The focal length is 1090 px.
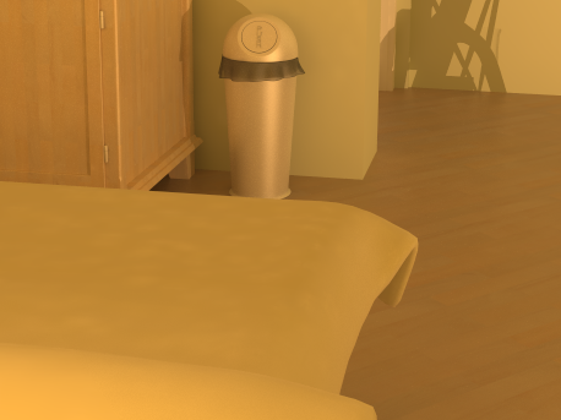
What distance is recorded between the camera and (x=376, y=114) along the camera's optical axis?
3.63 metres

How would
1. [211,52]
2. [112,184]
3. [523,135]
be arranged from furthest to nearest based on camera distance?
[523,135], [211,52], [112,184]

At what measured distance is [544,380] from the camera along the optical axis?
213 cm

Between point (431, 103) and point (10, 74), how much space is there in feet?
6.76

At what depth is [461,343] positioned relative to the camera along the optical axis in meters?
2.29

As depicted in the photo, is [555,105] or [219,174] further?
[555,105]

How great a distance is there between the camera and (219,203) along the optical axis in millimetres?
1821

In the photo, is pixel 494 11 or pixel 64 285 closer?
pixel 64 285

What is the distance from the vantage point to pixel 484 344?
2283 millimetres

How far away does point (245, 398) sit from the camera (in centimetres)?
110

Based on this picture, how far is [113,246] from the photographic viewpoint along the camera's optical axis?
1638mm

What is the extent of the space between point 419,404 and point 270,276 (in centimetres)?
66

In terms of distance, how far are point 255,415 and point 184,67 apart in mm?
2325

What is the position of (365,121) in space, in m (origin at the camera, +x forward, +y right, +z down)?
(3.36, 0.26, -0.27)

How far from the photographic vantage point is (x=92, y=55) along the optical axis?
271cm

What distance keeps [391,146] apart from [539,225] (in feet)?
2.93

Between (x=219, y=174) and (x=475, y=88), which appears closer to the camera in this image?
(x=219, y=174)

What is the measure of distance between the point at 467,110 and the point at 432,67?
0.43 meters

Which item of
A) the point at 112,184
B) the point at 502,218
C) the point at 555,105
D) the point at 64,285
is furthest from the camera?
the point at 555,105

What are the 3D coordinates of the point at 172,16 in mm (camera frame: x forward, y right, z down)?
(3158, -313, -561)

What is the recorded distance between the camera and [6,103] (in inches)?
111

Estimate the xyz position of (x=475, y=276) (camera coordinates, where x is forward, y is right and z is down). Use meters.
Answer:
(2.64, 0.48, 0.16)

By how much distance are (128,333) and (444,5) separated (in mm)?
3454
